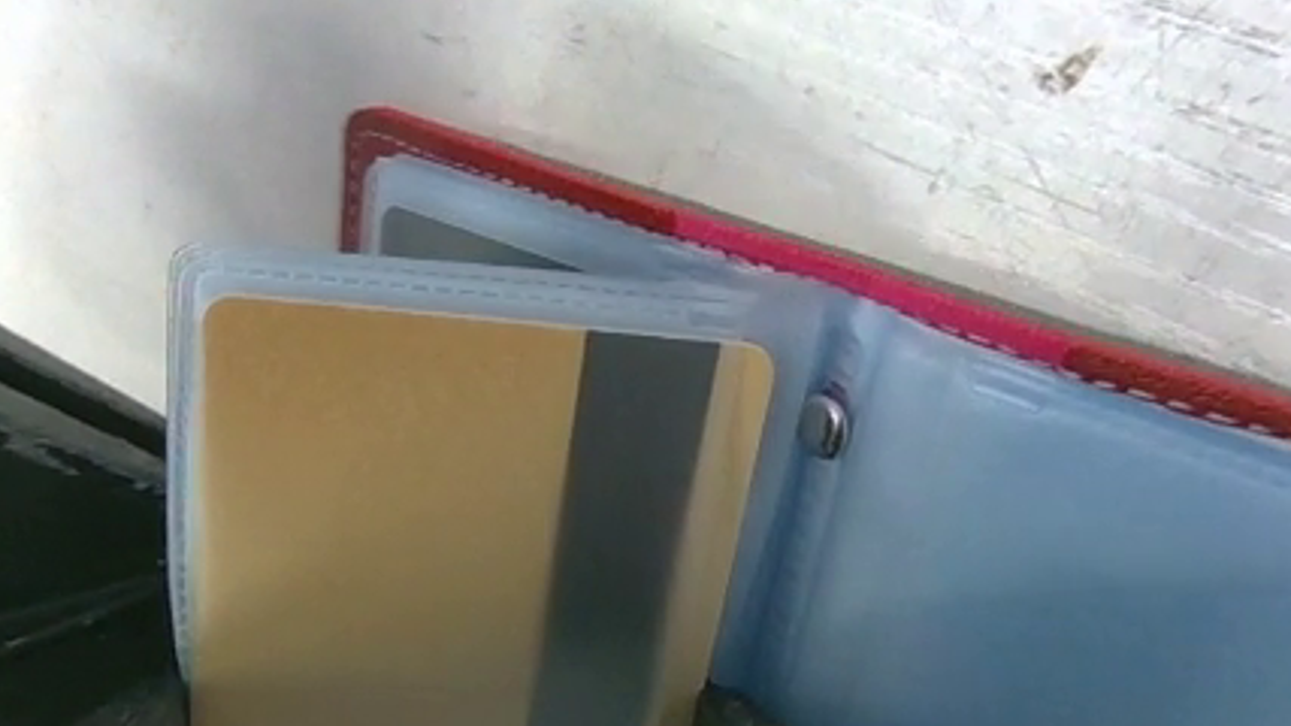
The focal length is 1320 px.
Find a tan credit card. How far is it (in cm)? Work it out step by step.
Location: (467, 509)
Endpoints: (194, 641), (704, 672)
Span in the image = sqrt((704 - 194)^2 + (672 - 641)^2) = 511 px
True span: about 5.3 cm
Depth = focal length * true span / span in the image = 1320 * 5.3 / 511 = 13.7 cm
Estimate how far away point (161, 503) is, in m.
0.143
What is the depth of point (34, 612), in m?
0.142
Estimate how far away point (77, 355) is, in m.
0.261
